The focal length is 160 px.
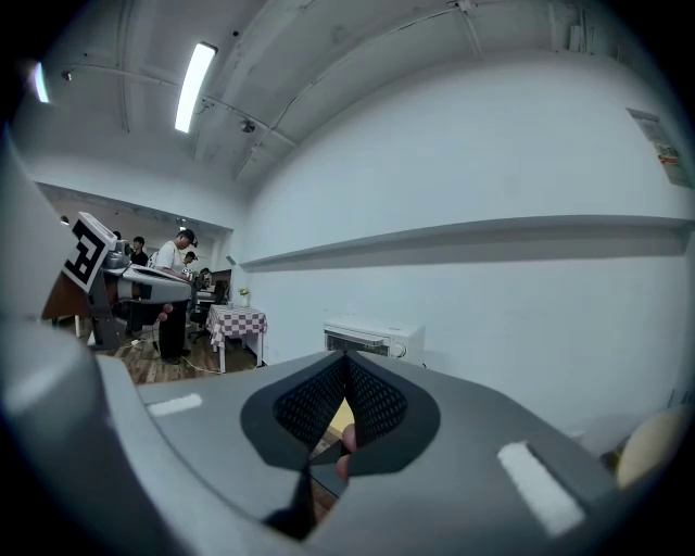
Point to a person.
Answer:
(175, 255)

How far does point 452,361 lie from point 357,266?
834mm

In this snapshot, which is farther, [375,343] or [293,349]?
[293,349]

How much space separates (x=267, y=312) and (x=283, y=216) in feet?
4.053

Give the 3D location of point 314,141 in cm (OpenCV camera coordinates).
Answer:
(-39.7, -153.7, 161.5)

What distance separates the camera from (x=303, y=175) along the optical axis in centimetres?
159.6

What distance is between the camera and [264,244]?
1.980 meters

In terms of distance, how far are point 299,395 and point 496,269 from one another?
94.3 cm

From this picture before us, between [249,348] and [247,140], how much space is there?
3376 millimetres

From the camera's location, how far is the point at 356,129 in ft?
3.854

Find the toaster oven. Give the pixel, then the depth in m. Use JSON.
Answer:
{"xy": [374, 337], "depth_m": 0.599}

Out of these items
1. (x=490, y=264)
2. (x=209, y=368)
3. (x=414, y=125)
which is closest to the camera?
(x=490, y=264)

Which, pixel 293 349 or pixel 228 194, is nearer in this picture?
pixel 293 349

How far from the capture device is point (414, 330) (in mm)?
597

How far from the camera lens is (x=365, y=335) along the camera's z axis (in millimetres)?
628

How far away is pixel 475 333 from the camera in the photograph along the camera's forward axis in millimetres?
663

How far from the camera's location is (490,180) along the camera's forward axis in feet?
1.807

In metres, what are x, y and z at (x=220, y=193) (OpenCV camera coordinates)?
(-2.448, -1.514, 2.524)

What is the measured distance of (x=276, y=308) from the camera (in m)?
1.866
